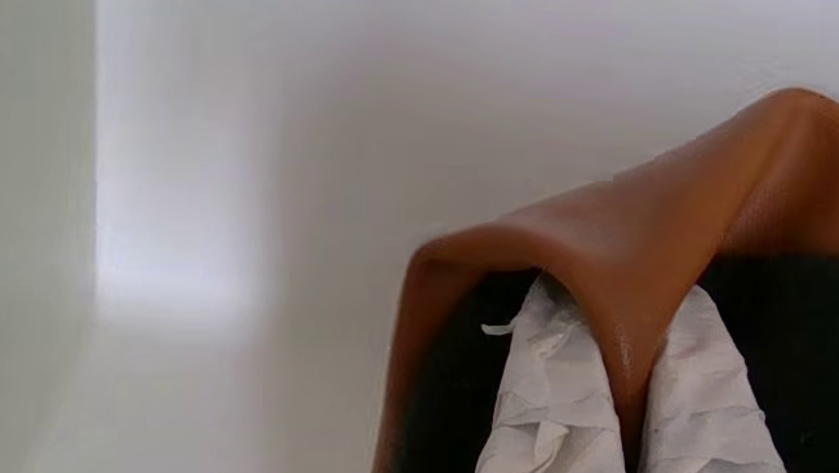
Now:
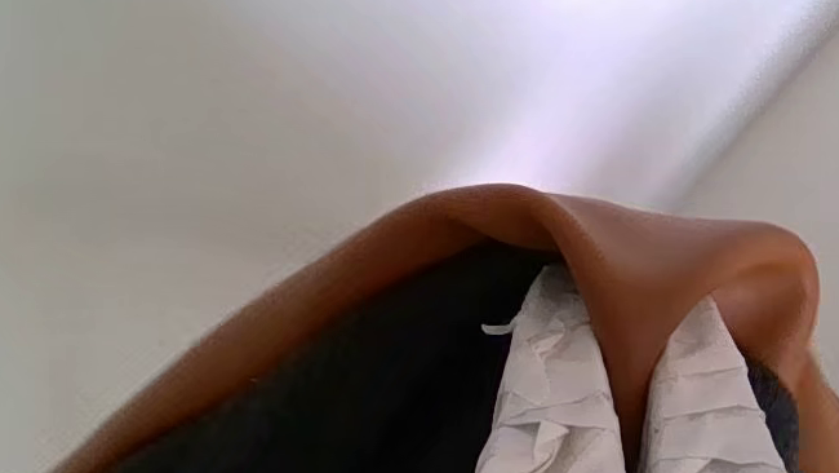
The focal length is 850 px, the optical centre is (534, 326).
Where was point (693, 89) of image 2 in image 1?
out of view
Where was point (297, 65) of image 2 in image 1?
[645, 101]
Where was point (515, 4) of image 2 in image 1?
out of view
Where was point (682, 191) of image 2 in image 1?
out of view
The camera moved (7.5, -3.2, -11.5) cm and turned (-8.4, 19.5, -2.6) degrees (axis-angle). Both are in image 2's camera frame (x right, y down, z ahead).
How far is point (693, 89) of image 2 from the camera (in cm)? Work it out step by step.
Match in image 1: out of view, so can't triangulate
Estimated depth ≈ 80.6 cm
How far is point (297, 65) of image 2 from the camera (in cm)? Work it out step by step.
Match in image 1: (645, 101)
Lens distortion: small
Corrected for the turn = (645, 101) rotated by (8.4, -19.5, 2.6) degrees = (364, -45)
Disparity in y = -45 − 65 = -110 px
Pixels from centre = -45 − 326 = -371 px
Depth = (focal length × move down − pixels from centre × move ahead) / disparity = (850 × (-3.2) − (-371) × (-11.5)) / (-110) = (-2720 − 4266.5) / (-110) = -6986.5 / (-110) = 63.5 cm
